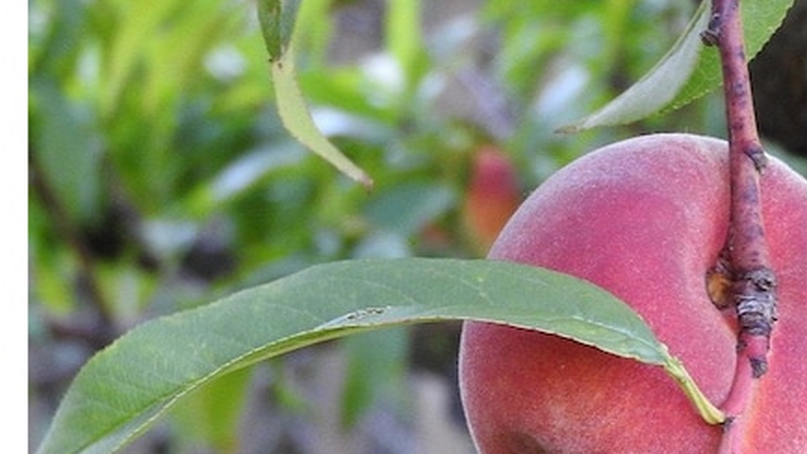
sensor-to-peach stem @ (746, 360) distance: 35.8 cm
the elongated leaf @ (314, 319) camera range: 33.5 cm
d(the peach stem @ (746, 360), the ripe peach @ (665, 280)): 1.9 cm
sensor-to-ripe peach @ (665, 280) distance: 36.1 cm
camera-to-surface at (512, 438) distance: 37.2 cm
estimated 3D distance, the elongated leaf @ (314, 319) to the surface at (603, 180): 6.3 cm
the surface at (566, 254) depth: 36.2 cm
the surface at (603, 180) z-depth: 36.8 cm
